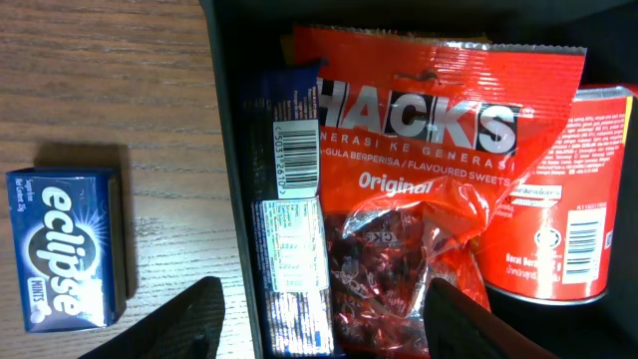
(1) Compute the depth of the spot at (x=26, y=337) in camera coordinates.
Solution: Approximately 0.173 m.
(2) From where this photo was taken, how far away is the spot at (x=442, y=168)?
Solution: Approximately 0.131 m.
(3) Depth estimate for the spot at (x=188, y=152), please.
Solution: Approximately 0.171 m.
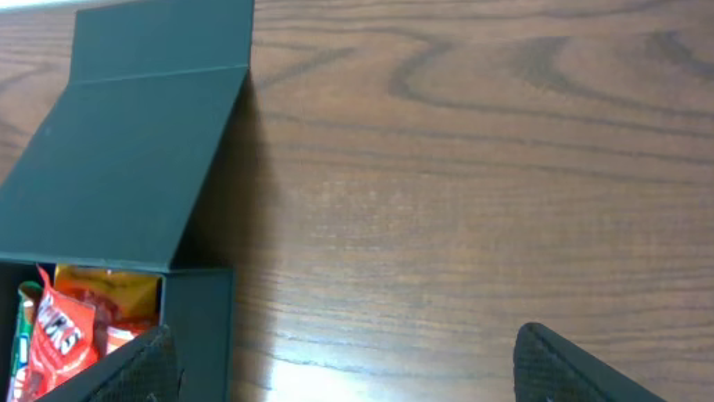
(4) Compute the depth of the spot at (x=178, y=204) in camera coordinates.
Solution: Approximately 0.303 m.
(5) From where this photo was taken, how far away is the spot at (x=643, y=154)?
Solution: Approximately 0.284 m.
(6) Depth estimate for the spot at (x=704, y=200), please.
Solution: Approximately 0.273 m.
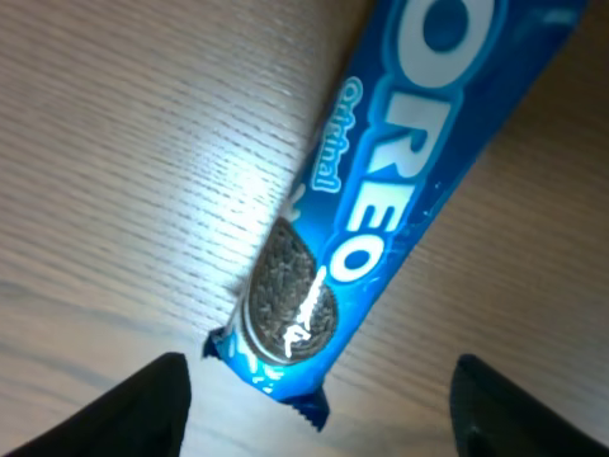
(7) Compute the depth of the spot at (x=542, y=375) in camera coordinates.
Solution: Approximately 0.185 m.
(8) From where this photo was taken, how far away is the spot at (x=396, y=62)?
Solution: Approximately 0.099 m.
(9) Depth estimate for the spot at (x=253, y=328), please.
Solution: Approximately 0.138 m.
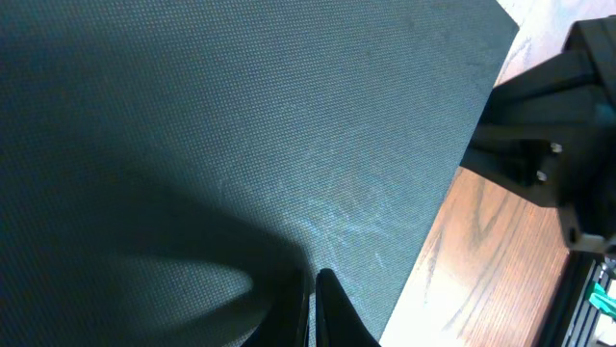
(10) Compute the depth of the spot at (x=495, y=276) in camera coordinates.
Solution: Approximately 0.293 m.
(11) From where this photo was taken, how far away is the spot at (x=302, y=285)?
Solution: Approximately 0.079 m.
(12) Depth estimate for the spot at (x=484, y=46), please.
Solution: Approximately 0.120 m.
